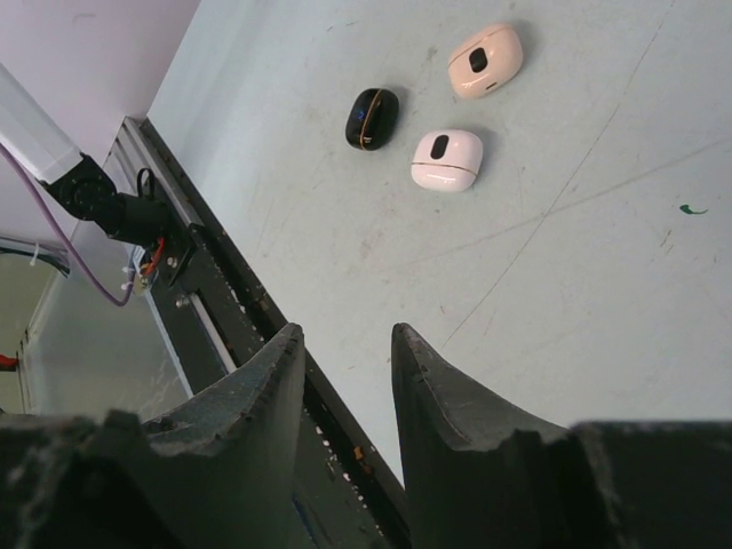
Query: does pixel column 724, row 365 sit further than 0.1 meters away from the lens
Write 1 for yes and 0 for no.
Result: 1
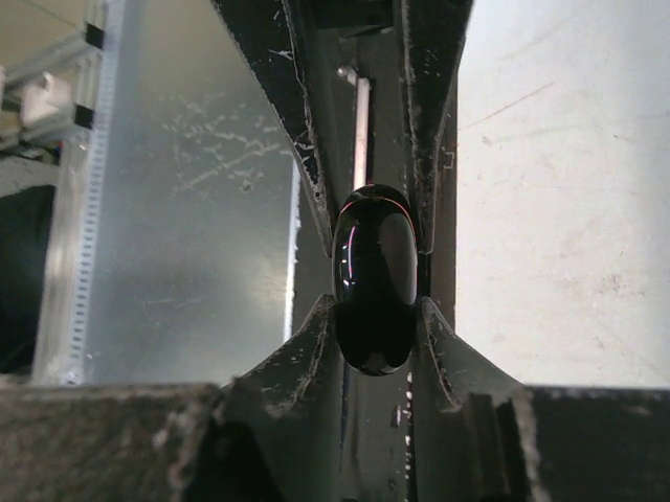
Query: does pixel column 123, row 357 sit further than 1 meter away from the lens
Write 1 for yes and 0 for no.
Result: 0
